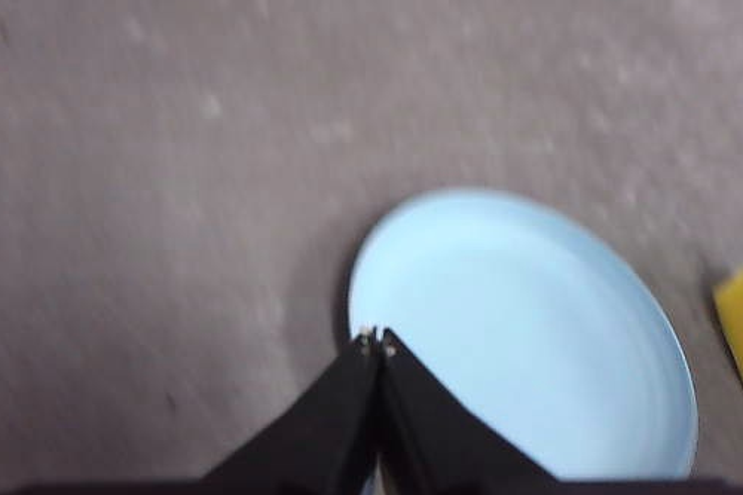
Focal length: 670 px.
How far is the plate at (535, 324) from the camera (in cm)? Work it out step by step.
Real size: about 20.9 cm
Opposite edges: (383, 220), (696, 440)
Apparent size = sqrt((696 - 383)^2 + (440 - 220)^2) = 383 px
Distance from the camera = focal length * real size / apparent size = 670 * 20.9 / 383 = 36.6 cm
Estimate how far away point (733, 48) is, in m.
0.75
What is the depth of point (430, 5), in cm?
60.0
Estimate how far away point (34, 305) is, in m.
0.31
